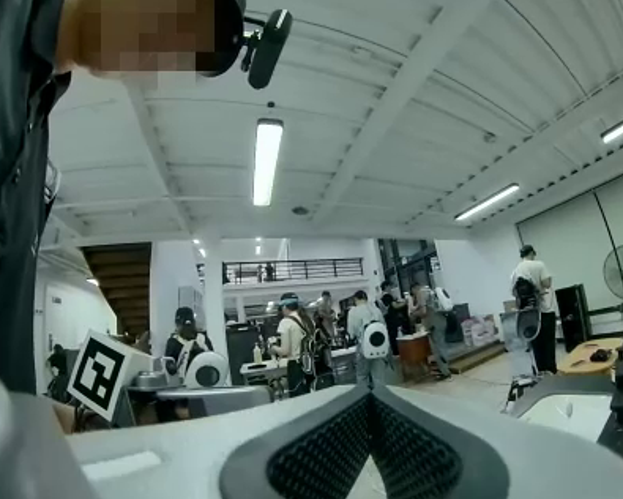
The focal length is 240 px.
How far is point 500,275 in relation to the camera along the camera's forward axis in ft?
12.981

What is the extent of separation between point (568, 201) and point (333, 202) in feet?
14.161

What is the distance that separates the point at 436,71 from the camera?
59.77 inches

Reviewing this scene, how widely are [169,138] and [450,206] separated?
4001 mm

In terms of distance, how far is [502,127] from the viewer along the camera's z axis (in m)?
1.967

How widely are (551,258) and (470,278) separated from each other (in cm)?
183.4

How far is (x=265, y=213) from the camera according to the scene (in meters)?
3.791

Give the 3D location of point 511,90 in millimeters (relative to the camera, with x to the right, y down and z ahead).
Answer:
(1723, -1551, 1508)

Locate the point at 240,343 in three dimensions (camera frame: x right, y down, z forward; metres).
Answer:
(-1.093, 1.361, 3.466)

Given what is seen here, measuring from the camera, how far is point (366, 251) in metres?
4.770

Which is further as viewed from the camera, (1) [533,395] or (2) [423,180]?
(2) [423,180]

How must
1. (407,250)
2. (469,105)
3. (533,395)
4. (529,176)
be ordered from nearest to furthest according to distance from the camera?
(533,395) → (469,105) → (529,176) → (407,250)

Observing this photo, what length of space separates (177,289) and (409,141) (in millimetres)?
4628

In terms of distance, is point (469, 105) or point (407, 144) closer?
point (469, 105)

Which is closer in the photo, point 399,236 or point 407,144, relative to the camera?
point 407,144

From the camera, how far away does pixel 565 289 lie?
2.279 m

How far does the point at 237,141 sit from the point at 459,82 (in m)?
2.078

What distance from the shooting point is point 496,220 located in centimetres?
415.2

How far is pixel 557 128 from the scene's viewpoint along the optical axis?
5.439ft

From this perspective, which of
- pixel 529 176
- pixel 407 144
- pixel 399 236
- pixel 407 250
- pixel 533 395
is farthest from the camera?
pixel 407 250

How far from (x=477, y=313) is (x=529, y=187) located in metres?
2.947

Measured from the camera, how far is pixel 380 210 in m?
3.981

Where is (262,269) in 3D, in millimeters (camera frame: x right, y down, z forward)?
(-987, 388, 4915)
